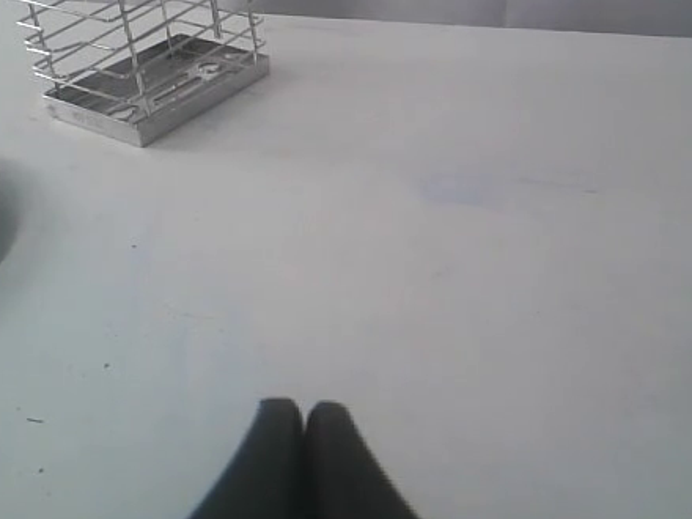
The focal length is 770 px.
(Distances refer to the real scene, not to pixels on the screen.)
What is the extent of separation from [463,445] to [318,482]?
0.210 metres

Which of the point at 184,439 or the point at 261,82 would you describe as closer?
the point at 184,439

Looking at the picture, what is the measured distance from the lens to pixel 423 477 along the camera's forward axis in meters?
0.286

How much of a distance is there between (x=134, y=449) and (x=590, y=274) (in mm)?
227

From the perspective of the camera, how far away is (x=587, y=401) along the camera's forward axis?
31.6 cm

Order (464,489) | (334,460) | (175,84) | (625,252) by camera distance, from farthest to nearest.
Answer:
(175,84) > (625,252) > (464,489) > (334,460)

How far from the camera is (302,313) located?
368 mm

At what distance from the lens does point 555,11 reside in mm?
682

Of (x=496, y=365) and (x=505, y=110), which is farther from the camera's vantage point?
(x=505, y=110)

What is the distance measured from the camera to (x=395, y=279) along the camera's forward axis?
38.7cm

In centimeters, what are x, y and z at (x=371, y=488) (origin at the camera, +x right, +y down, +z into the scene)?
(0.3, 2.5, 8.7)

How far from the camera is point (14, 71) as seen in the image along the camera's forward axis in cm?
65.4

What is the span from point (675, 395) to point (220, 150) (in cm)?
32.0

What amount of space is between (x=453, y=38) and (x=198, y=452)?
466mm

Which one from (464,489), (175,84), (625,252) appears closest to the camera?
(464,489)

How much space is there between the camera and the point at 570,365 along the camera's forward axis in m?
0.333

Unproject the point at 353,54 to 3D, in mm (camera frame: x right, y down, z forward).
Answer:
(6, -170, 643)

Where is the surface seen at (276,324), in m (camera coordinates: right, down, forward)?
(-0.033, 0.031, 0.361)

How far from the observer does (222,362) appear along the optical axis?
1.121 ft

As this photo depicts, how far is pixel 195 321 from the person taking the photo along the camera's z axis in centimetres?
36.6

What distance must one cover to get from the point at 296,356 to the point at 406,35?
1.334ft

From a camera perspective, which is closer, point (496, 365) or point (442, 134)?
point (496, 365)

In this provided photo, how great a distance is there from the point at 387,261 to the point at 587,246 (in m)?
0.101
